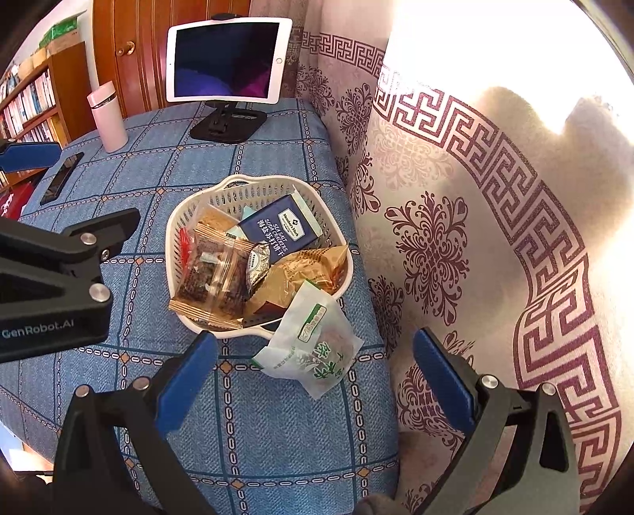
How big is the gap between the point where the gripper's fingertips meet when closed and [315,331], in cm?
6.1

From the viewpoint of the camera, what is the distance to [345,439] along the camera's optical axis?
7.37 inches

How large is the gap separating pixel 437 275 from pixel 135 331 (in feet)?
1.099

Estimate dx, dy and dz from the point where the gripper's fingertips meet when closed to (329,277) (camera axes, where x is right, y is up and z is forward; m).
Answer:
(0.011, 0.023, 0.081)

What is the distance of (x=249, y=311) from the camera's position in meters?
0.198

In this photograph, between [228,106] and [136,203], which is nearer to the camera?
[136,203]

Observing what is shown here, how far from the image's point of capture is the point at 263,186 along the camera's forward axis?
0.268 meters

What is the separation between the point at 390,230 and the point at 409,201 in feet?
0.163

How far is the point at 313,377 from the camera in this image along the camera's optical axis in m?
0.184

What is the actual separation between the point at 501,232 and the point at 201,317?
0.774ft

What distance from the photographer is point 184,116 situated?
451mm

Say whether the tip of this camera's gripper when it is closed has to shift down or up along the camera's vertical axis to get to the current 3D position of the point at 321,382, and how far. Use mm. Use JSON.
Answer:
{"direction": "down", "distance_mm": 70}

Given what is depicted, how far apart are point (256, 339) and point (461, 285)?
0.204 metres

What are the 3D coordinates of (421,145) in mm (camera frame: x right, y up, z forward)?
(92, 101, 180)

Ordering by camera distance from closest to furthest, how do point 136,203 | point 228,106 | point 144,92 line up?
point 136,203 < point 228,106 < point 144,92

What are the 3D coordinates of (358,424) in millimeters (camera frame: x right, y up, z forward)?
(41, -157, 195)

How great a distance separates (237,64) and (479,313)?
48.1 centimetres

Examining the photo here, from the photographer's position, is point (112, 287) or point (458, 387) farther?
point (112, 287)

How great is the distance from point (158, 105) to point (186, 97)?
747 millimetres

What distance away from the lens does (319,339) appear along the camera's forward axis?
0.616 ft

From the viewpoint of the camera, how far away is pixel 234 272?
0.633ft

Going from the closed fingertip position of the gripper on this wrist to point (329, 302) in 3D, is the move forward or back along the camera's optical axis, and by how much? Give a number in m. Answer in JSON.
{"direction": "forward", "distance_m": 0.063}

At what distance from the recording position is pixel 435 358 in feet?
0.270

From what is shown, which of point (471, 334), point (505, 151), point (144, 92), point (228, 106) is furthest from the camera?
point (144, 92)

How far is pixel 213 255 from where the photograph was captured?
0.186 meters

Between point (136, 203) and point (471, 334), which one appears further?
point (136, 203)

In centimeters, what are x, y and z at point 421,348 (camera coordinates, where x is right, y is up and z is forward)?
(4.6, -3.8, 9.5)
